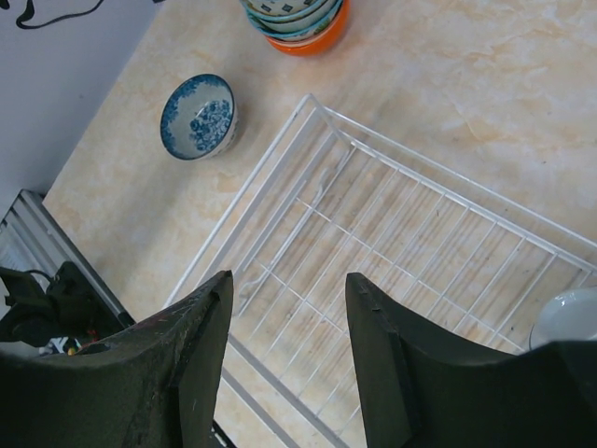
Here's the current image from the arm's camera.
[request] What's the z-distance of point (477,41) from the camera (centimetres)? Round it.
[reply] approximately 41 cm
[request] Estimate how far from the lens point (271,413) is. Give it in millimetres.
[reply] approximately 427 mm
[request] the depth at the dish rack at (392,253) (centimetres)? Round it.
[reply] approximately 40 cm
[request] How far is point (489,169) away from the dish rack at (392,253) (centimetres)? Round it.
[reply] approximately 13 cm
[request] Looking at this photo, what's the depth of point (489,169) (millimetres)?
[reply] approximately 378 mm
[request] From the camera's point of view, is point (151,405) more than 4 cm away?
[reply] yes
